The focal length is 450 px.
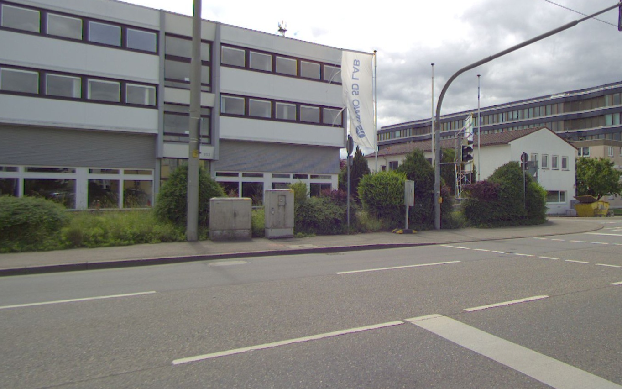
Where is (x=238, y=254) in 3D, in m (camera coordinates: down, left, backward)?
(1.30, 1.63, -10.54)

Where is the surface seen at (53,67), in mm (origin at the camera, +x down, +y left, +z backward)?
(-7419, 15447, -28637)

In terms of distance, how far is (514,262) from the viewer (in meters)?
8.35

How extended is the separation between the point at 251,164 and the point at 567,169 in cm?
3295

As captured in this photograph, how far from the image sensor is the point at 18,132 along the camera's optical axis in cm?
2855

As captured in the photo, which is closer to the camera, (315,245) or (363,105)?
(315,245)

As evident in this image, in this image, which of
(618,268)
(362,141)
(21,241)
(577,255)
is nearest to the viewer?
(618,268)

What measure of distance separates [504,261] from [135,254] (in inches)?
300

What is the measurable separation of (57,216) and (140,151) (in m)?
20.7

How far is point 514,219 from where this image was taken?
1822cm

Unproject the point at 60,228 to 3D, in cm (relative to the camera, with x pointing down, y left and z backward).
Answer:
(77, 607, -1165)

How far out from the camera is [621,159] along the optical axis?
196 feet

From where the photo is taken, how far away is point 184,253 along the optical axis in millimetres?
10367

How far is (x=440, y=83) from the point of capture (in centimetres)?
1578

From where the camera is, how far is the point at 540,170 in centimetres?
4263

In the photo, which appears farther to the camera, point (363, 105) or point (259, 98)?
point (259, 98)

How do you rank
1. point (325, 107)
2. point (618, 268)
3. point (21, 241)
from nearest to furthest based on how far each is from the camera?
point (618, 268)
point (21, 241)
point (325, 107)

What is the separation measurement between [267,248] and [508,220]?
37.9 feet

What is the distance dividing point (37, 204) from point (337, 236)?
24.8 feet

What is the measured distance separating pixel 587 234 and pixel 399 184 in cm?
641

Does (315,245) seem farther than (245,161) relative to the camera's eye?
No

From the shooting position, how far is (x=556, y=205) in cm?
4402

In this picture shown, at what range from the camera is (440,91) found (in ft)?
52.2
